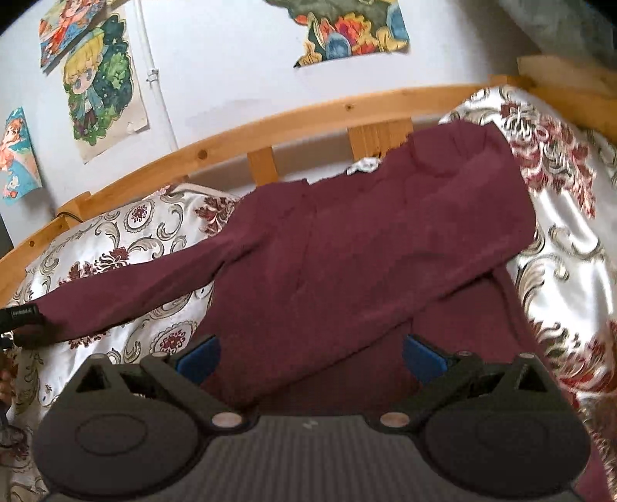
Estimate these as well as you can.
How far is the point at [409, 95] located from the wooden rail at pixel [347, 112]? Tell me briefly.
Answer: approx 11.4 centimeters
Does the wooden rail at pixel [347, 112] lie beyond 80 centimeters of the camera? (Y/N)
Answer: N
Which one's further back, the point at [334, 362] or the point at [376, 96]? Tell me briefly.
Answer: The point at [376, 96] is the farther one.
What is the direct line distance between the point at [486, 138] and the point at [334, 362]? Tell me briefly.
Answer: It comes to 31.5 centimeters.
